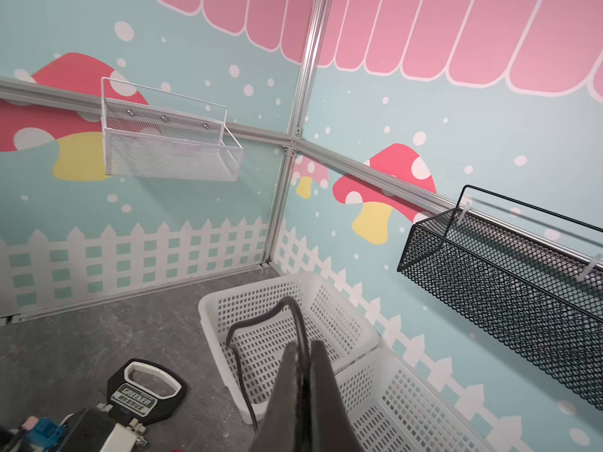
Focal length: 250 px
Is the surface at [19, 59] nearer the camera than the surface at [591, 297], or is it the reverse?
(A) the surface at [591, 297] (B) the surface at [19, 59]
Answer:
(A)
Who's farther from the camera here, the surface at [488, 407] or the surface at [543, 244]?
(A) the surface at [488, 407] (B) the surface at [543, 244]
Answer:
(A)
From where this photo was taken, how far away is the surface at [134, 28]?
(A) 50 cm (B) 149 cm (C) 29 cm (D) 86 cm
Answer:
(A)
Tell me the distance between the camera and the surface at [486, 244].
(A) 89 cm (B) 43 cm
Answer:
(B)
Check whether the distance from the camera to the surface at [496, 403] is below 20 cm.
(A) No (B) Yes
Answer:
(A)
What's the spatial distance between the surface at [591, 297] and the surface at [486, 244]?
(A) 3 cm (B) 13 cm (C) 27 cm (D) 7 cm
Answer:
(B)
